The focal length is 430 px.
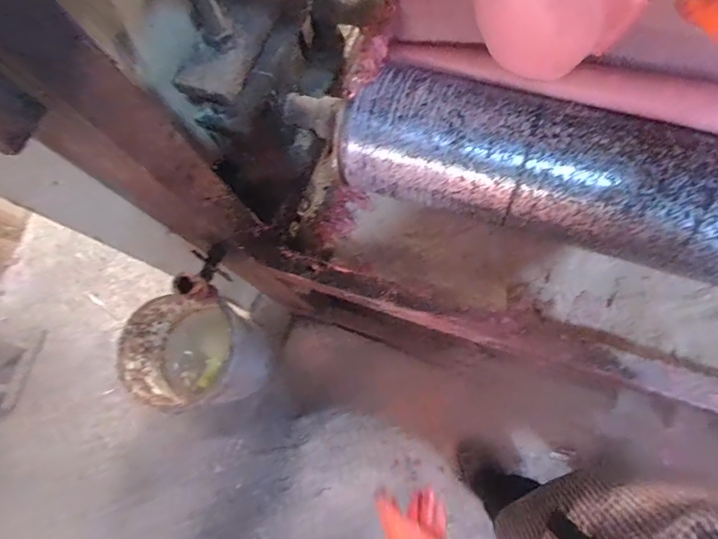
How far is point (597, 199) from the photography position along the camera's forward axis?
0.58 meters

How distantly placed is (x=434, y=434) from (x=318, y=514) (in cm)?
43.9

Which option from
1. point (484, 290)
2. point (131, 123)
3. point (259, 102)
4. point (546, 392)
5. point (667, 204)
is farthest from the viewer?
point (546, 392)

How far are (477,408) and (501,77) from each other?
3.185 feet

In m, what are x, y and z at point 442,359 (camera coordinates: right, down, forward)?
(0.260, 0.279, 1.300)

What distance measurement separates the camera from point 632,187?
1.827 ft

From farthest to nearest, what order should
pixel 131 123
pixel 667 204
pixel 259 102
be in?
1. pixel 259 102
2. pixel 667 204
3. pixel 131 123

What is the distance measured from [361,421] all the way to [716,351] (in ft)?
3.02

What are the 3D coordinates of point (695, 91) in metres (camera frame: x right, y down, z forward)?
(0.482, -0.255, 0.581)

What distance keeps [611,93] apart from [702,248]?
257 millimetres

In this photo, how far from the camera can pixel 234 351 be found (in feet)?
3.79

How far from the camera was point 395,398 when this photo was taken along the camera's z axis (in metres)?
1.33

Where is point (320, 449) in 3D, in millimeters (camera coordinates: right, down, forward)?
(-113, 542, 1297)

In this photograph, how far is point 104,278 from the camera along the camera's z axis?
1.63 metres

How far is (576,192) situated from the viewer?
584mm

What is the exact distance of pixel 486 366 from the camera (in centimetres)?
129.8

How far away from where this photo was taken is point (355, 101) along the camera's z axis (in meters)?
0.64

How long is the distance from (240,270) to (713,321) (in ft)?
3.26

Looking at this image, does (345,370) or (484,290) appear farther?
(345,370)

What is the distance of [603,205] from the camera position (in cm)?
57.8

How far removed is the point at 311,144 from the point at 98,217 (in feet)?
1.26

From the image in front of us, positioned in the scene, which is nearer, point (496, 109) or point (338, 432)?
point (496, 109)

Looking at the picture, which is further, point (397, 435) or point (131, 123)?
point (397, 435)
